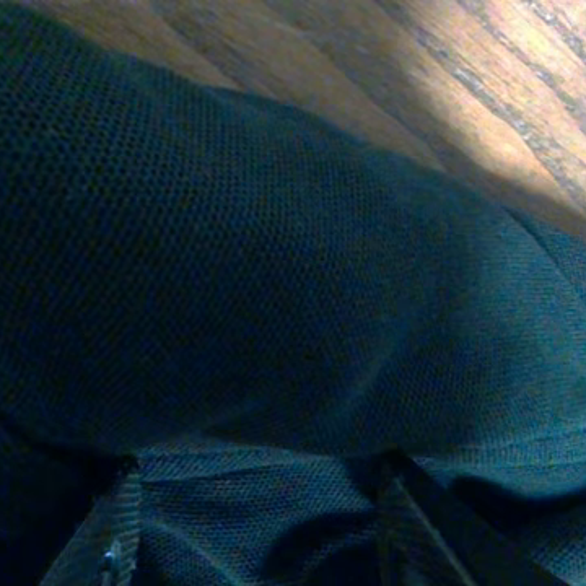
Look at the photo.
Fingertips: closer than 3 cm to the black fabric @ (210,244)? True or false?
false

